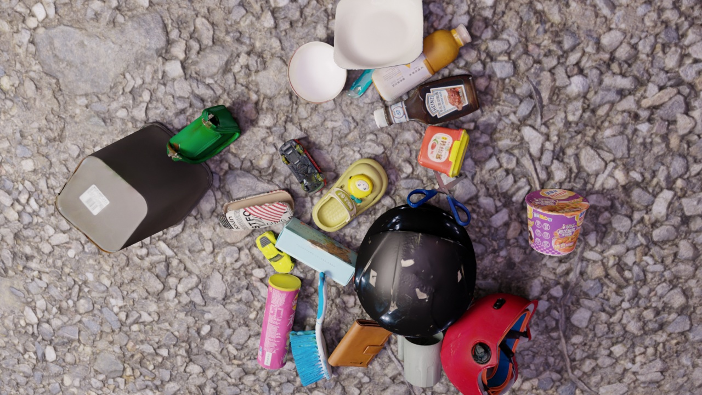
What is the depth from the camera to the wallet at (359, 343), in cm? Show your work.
Edge pixels: (373, 320), (339, 366)
Real size across the line of sight: about 12.5 cm
Apparent size = sqrt((373 - 339)^2 + (366 - 320)^2) = 57 px
Focal length: about 500 px
Distance = focal length * real size / apparent size = 500 * 12.5 / 57 = 109.6 cm
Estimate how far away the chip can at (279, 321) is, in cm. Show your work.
Edge pixels: (286, 273), (271, 369)
Real size across the line of sight: about 21.8 cm
Apparent size = sqrt((286 - 271)^2 + (369 - 273)^2) = 97 px
Distance = focal length * real size / apparent size = 500 * 21.8 / 97 = 112.4 cm
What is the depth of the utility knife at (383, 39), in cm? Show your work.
Edge pixels: (334, 35), (423, 35)
Real size across the line of sight: about 16.9 cm
Apparent size = 423 - 334 = 89 px
Distance = focal length * real size / apparent size = 500 * 16.9 / 89 = 94.9 cm
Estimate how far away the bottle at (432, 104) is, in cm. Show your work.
Edge pixels: (374, 119), (476, 90)
Real size across the line of sight: about 20.2 cm
Apparent size = sqrt((476 - 374)^2 + (119 - 90)^2) = 106 px
Distance = focal length * real size / apparent size = 500 * 20.2 / 106 = 95.3 cm
